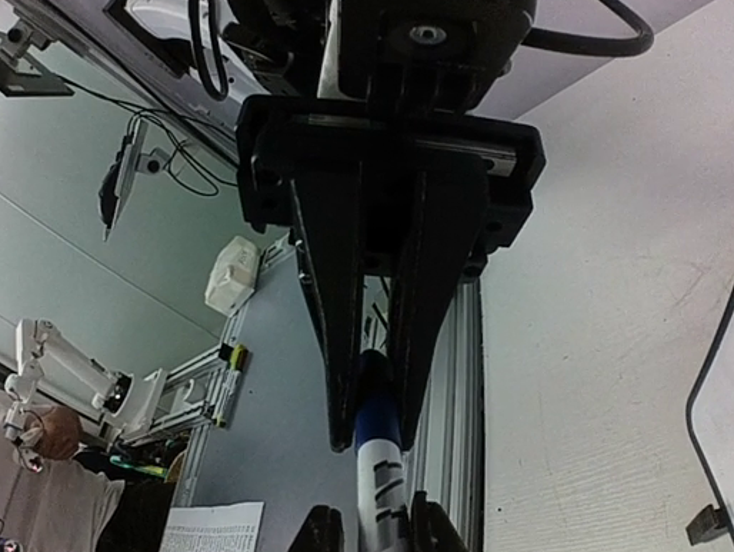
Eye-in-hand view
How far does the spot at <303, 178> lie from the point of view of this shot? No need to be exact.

5 in

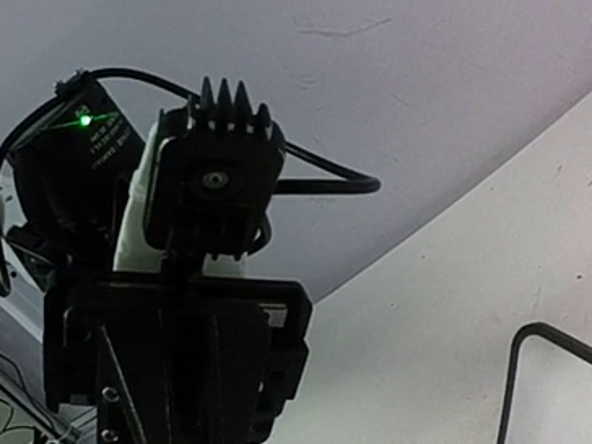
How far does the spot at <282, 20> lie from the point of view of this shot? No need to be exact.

25 in

